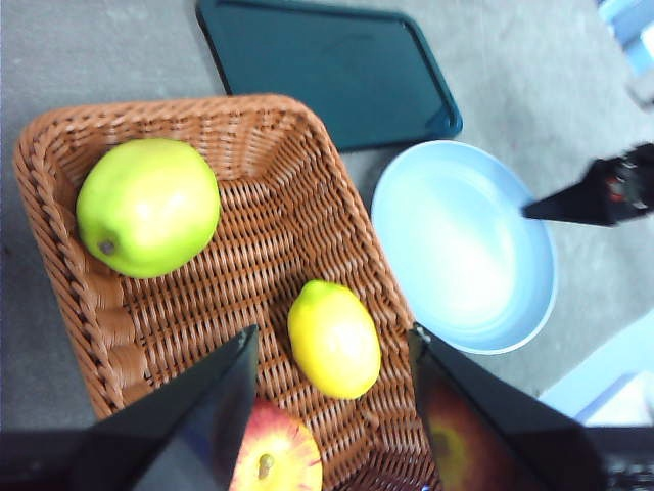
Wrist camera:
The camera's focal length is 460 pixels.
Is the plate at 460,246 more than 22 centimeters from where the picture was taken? yes
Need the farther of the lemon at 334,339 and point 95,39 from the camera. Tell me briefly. Point 95,39, by depth.
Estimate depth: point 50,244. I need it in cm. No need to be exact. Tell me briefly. That's 23 centimeters.
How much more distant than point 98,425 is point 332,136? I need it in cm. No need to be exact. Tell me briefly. The gap is 35 centimeters.
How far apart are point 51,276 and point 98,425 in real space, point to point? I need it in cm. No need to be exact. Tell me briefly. It's about 17 centimeters.
